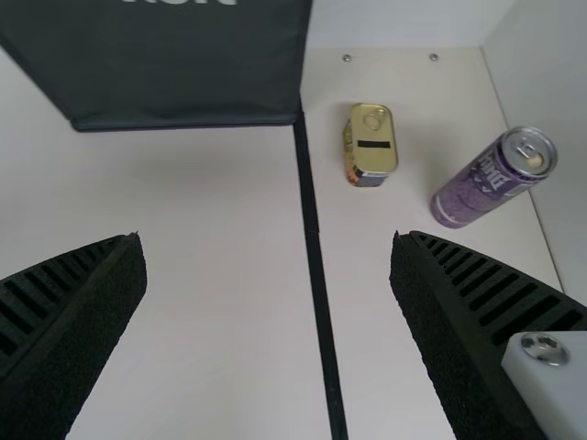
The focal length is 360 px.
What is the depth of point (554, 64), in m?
0.450
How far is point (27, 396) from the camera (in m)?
0.062
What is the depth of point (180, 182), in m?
0.456
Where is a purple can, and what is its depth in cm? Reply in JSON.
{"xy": [495, 175], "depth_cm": 34.9}
